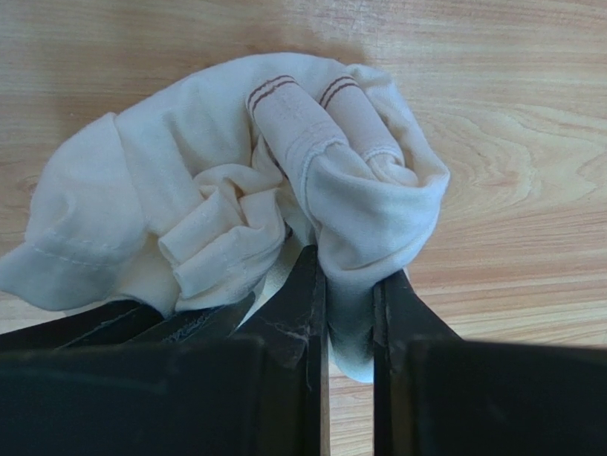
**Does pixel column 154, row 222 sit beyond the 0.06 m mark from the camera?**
Yes

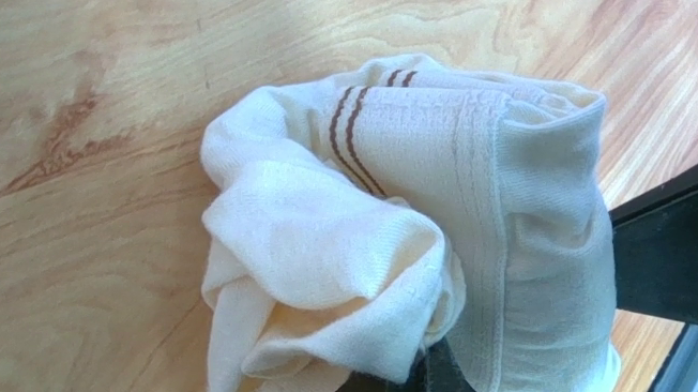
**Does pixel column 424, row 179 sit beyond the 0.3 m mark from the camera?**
No

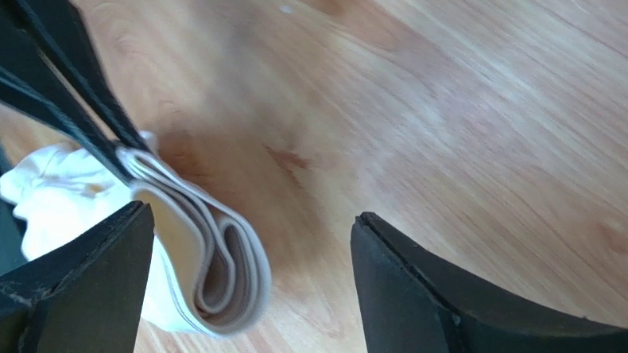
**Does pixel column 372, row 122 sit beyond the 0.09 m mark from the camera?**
Yes

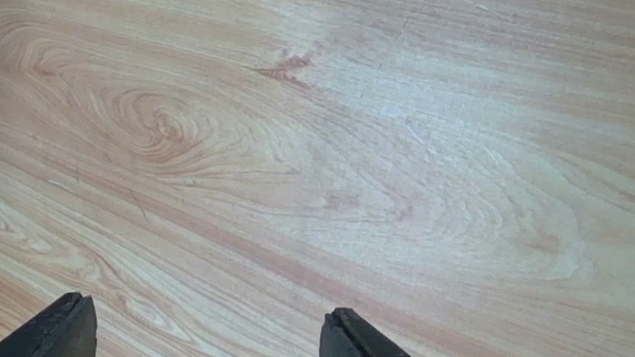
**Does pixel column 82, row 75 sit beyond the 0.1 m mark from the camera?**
Yes

